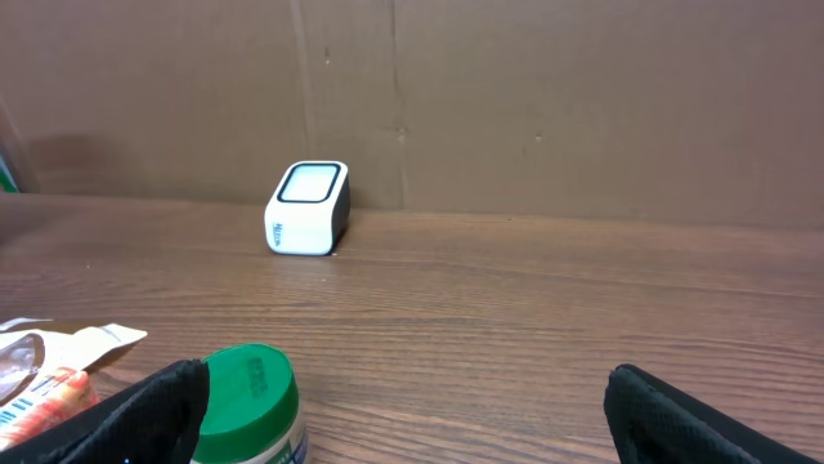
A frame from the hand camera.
Distance and direction, both horizontal and vertical, from the gripper's aim to the green-lidded jar at (252, 427), in mm? 80 left; 108 down
How far is it, along the gripper's heading, from the fingertips to the green-lidded jar at (252, 427), in mm? Number only. 79
